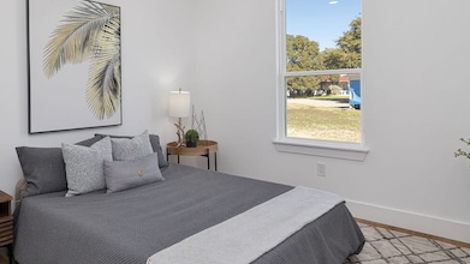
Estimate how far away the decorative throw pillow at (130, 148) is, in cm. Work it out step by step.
Edge pixels: (112, 150), (151, 144)
True size ≈ 36.6 cm
Size in pixels = √((151 − 112)² + (150 − 144)²) = 39 px
Focal length ≈ 350 px
Depth = focal length × true size / size in pixels = 350 × 36.6 / 39 = 328.5 cm
